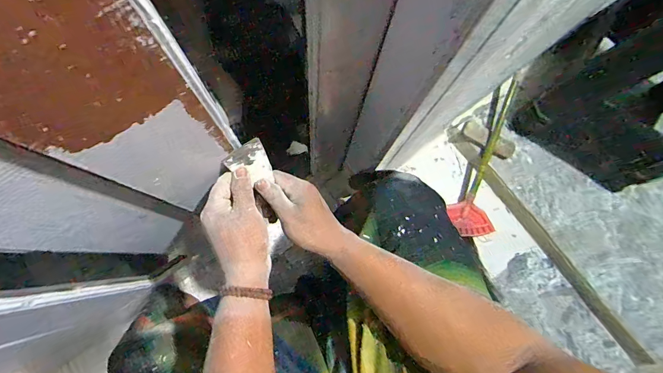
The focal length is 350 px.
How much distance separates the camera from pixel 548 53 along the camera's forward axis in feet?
3.351

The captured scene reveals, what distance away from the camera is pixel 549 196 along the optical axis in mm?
1015

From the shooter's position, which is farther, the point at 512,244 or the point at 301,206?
the point at 512,244

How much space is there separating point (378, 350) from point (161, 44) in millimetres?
398

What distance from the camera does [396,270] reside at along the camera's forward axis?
39.8cm

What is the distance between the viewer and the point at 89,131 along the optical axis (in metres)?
0.207

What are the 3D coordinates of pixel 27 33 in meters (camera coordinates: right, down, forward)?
(-0.125, -0.063, 0.139)

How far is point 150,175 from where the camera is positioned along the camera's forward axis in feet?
1.457

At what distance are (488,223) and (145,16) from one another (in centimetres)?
101.1

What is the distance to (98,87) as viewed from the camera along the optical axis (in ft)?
0.614

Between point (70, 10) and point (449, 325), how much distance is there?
395mm

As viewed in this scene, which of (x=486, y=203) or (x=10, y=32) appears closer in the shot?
(x=10, y=32)

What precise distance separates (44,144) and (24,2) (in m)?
0.093

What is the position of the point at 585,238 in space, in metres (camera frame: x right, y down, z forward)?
(0.696, 0.143, 1.002)

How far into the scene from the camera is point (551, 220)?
1.001m

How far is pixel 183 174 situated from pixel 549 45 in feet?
3.321

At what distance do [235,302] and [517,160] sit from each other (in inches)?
36.74

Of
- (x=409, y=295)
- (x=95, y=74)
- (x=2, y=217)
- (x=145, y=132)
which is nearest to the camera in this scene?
(x=95, y=74)

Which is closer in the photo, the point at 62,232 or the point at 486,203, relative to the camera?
the point at 62,232

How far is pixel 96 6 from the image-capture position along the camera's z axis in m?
0.149

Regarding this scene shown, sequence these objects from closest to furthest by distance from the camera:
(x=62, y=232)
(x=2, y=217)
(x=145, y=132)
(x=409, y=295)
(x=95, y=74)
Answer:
(x=95, y=74), (x=2, y=217), (x=62, y=232), (x=409, y=295), (x=145, y=132)

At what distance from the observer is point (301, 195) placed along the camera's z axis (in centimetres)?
42.7

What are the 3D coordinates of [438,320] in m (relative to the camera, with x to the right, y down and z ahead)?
(0.113, 0.141, 0.380)
